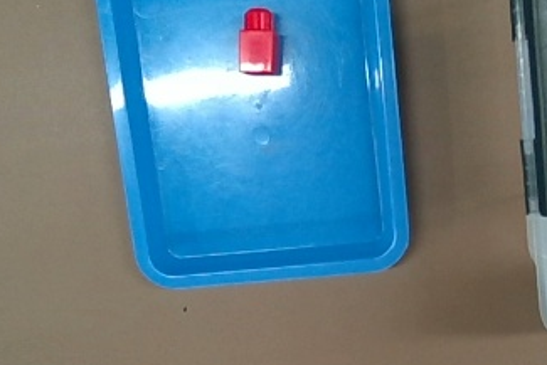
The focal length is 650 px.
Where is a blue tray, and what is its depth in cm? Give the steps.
Pixel: (265, 177)
Endpoints: (113, 113), (395, 82)
Apparent size = √((395 - 113)² + (113 - 82)²) = 284 px
True size ≈ 26.3 cm
Distance from the camera = focal length × true size / apparent size = 650 × 26.3 / 284 = 60.2 cm
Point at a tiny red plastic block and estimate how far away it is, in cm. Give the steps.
Pixel: (261, 52)
Endpoints: (260, 9), (260, 73)
Apparent size = 73 - 9 = 64 px
True size ≈ 5.7 cm
Distance from the camera = focal length × true size / apparent size = 650 × 5.7 / 64 = 57.9 cm
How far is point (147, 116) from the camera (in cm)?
62.8
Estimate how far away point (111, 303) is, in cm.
66.5
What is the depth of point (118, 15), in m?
0.597
